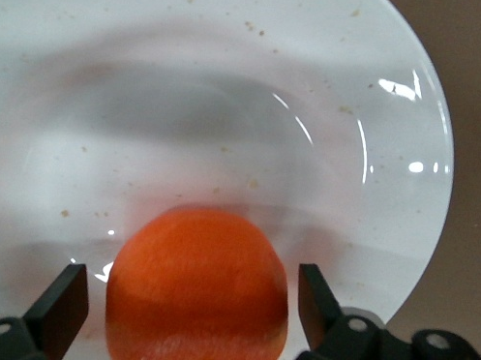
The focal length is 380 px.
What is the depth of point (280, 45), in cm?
14.3
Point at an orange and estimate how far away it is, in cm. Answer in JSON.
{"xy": [197, 286], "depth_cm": 13.0}
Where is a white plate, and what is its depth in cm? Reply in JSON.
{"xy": [113, 67], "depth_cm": 14.2}
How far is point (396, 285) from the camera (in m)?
0.18
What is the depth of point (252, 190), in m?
0.18
